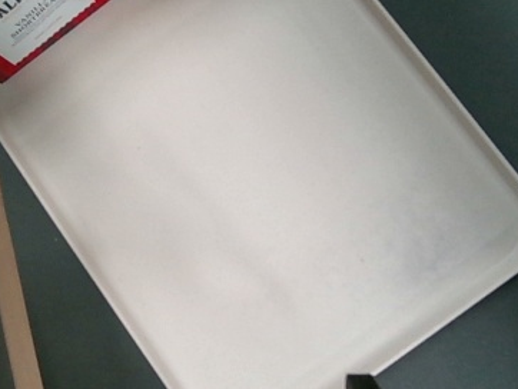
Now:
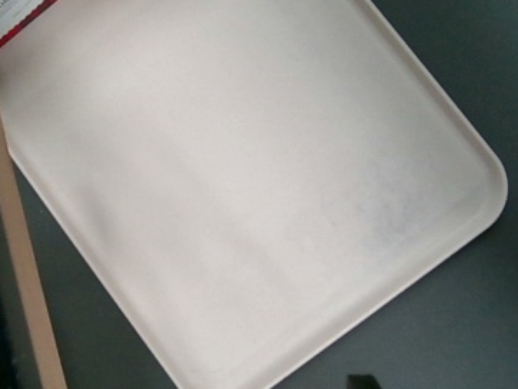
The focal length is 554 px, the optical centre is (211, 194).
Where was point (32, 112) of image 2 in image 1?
[50, 136]
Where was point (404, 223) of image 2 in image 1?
[435, 261]
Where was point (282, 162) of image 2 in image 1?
[309, 194]
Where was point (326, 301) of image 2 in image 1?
[354, 341]
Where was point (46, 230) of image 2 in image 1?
[61, 260]
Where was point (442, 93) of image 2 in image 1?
[477, 127]
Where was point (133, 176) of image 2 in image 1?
[154, 205]
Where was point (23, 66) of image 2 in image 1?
[43, 89]
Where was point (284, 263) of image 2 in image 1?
[309, 300]
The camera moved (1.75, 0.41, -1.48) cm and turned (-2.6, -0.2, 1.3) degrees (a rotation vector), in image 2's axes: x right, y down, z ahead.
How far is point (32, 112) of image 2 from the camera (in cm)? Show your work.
Match in image 1: (50, 136)
Lens distortion: small
With the camera's turn undone = (50, 136) rotated by (2.6, 0.2, -1.3) degrees = (50, 114)
Disparity in x = 50 - 32 = 18 px
Pixels from centre = 50 - 211 = -161 px
Depth = (focal length × move right - pixels from centre × move ahead) / disparity = (554 × 1.75 - (-161) × (-1.48)) / 18 = (969.5 - 238.28) / 18 = 731.22 / 18 = 40.6 cm
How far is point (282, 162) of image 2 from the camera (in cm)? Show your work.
Match in image 1: (309, 194)
Lens distortion: small
With the camera's turn undone = (309, 194) rotated by (2.6, 0.2, -1.3) degrees = (311, 167)
Disparity in x = 311 - 282 = 29 px
Pixels from centre = 311 - 211 = 100 px
Depth = (focal length × move right - pixels from centre × move ahead) / disparity = (554 × 1.75 - 100 × (-1.48)) / 29 = (969.5 - (-148)) / 29 = 1117.5 / 29 = 38.5 cm
